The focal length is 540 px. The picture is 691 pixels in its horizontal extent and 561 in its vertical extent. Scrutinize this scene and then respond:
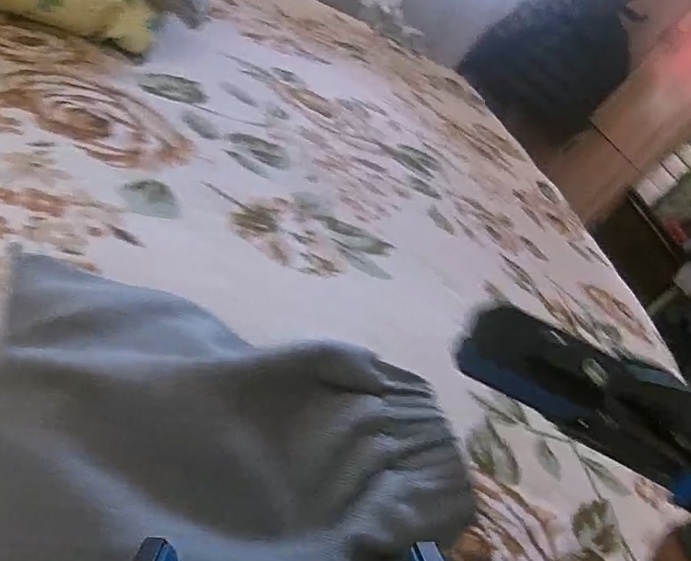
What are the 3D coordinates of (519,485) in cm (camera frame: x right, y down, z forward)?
(12.7, 13.8, 34.9)

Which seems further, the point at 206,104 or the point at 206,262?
the point at 206,104

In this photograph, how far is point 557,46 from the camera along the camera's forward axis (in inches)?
84.31

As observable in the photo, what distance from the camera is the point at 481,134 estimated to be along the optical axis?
1.20 meters

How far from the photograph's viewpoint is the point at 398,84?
108.0 cm

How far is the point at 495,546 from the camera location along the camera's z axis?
289mm

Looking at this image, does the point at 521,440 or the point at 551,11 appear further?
the point at 551,11

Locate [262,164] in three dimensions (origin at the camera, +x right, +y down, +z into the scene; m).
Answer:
(-0.073, -0.108, 0.484)

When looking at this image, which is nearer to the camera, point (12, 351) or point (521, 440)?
point (12, 351)

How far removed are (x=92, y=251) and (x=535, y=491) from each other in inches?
13.31

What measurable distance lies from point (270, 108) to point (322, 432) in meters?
0.49

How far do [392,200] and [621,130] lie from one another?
2075 millimetres

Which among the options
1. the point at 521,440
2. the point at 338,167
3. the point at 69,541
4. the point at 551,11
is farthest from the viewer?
the point at 551,11

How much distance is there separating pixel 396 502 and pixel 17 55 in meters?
0.50

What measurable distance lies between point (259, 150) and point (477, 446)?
0.33 metres

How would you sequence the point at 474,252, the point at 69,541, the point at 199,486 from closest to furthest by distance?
1. the point at 69,541
2. the point at 199,486
3. the point at 474,252

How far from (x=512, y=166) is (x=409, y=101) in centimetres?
27.8

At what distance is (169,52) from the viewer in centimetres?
57.6

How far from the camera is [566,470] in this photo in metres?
0.40

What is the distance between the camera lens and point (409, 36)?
5.479ft

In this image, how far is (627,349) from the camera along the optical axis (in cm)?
74.3

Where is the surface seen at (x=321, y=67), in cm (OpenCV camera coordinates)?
(-3.2, -35.7, 85.1)

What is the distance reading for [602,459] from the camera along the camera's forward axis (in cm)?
45.4
